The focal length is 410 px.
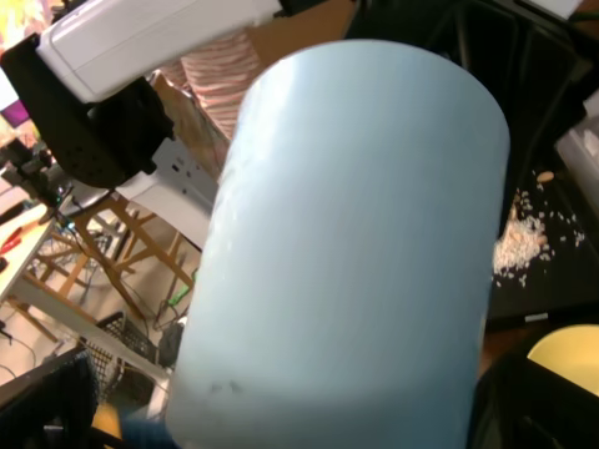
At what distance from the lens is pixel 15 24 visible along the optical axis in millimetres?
2601

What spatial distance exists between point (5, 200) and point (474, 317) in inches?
75.57

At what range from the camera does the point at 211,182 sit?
1.333 ft

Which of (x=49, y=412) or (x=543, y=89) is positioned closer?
(x=49, y=412)

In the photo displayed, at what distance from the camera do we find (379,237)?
0.231 feet

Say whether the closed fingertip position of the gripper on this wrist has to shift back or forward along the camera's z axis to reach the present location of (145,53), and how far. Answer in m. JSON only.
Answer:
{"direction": "forward", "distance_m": 0.170}

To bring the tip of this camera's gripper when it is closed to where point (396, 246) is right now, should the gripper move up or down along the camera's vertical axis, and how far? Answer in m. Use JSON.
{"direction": "up", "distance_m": 0.031}

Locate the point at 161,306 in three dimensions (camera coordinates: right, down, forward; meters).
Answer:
(-0.743, 0.440, 2.162)

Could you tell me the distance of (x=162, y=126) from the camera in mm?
372

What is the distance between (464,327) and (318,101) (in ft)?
0.169

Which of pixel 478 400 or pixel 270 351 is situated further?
pixel 478 400

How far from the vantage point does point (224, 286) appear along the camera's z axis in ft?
0.249

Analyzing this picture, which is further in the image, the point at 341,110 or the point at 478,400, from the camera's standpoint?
the point at 478,400

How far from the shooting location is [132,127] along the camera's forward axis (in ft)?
1.111

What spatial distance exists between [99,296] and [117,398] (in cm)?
92.5

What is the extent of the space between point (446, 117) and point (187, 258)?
239.7 centimetres

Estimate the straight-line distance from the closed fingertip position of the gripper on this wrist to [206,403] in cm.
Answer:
3.0

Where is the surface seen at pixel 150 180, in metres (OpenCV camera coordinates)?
(-0.131, -0.039, 0.351)

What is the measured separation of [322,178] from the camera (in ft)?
0.246

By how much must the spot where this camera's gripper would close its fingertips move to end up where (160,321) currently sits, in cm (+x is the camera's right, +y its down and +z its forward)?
(-71.7, 46.5, 197.9)

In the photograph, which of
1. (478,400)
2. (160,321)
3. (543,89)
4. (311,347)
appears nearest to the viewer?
(311,347)

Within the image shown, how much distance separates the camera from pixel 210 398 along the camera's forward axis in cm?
6.8

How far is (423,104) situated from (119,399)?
2062mm

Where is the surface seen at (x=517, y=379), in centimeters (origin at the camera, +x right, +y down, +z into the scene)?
(4.6, 3.3, 8.7)

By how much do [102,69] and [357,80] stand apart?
0.257 metres

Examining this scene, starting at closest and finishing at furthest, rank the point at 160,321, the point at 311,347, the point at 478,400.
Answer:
the point at 311,347, the point at 478,400, the point at 160,321

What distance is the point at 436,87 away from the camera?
0.083 metres
